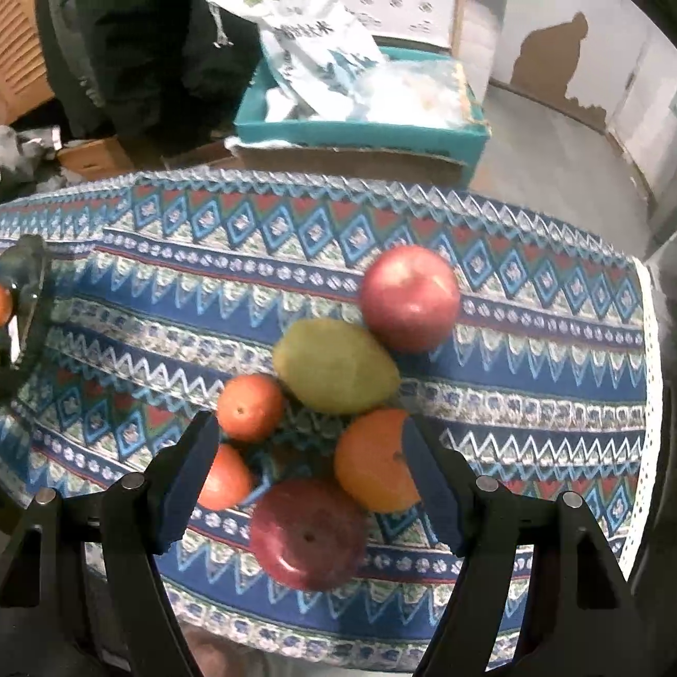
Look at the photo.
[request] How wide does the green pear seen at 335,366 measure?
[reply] about 6 cm
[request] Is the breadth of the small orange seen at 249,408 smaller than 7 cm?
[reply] yes
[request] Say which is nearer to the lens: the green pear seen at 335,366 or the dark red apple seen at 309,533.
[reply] the dark red apple
